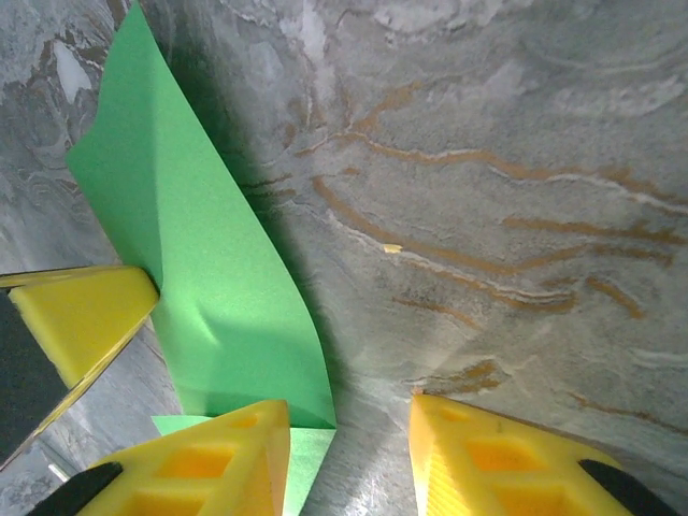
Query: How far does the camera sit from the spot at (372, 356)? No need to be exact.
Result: approximately 10 cm
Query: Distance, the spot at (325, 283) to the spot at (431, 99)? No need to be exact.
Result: approximately 5 cm
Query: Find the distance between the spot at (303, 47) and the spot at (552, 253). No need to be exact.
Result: approximately 6 cm
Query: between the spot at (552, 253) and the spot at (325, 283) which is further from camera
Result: the spot at (325, 283)
